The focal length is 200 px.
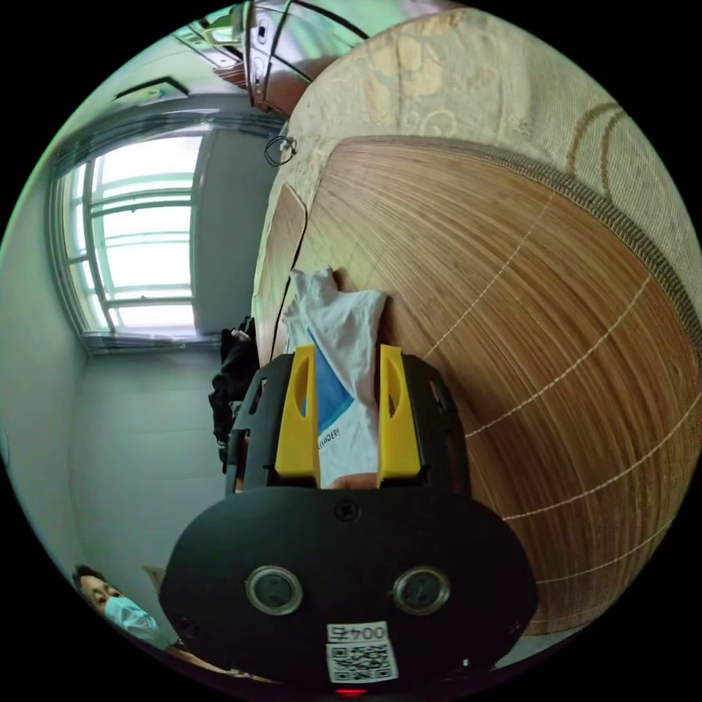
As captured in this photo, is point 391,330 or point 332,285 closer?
point 391,330

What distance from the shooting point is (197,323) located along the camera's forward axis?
6.951ft

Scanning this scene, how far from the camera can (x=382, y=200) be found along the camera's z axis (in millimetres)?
194

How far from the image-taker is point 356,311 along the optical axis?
21.7 cm

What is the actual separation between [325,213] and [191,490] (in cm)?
259.6

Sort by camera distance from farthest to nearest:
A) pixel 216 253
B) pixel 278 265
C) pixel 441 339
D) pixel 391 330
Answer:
pixel 216 253, pixel 278 265, pixel 391 330, pixel 441 339

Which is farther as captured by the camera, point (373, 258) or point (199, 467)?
point (199, 467)

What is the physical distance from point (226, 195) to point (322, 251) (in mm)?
1758

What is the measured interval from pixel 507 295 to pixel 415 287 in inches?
3.21

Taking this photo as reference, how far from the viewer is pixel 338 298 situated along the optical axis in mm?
254

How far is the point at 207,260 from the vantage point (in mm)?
1591

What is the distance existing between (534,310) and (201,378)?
3.00m

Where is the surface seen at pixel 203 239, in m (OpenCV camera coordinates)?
(-1.403, -1.087, 1.413)

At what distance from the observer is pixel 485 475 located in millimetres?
109

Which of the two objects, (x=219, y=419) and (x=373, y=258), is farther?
(x=219, y=419)

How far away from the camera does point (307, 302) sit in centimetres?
29.4

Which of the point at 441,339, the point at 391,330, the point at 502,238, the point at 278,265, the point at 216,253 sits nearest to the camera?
the point at 502,238

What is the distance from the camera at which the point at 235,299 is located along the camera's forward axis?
2061 millimetres

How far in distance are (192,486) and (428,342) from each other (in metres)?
2.59

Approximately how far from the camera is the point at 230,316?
222.7 cm

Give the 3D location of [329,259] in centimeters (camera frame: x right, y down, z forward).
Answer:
(-4.1, -16.2, 32.1)

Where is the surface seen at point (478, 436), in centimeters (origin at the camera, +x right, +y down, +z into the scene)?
(8.6, 5.5, 11.8)

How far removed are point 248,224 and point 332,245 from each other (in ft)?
5.86
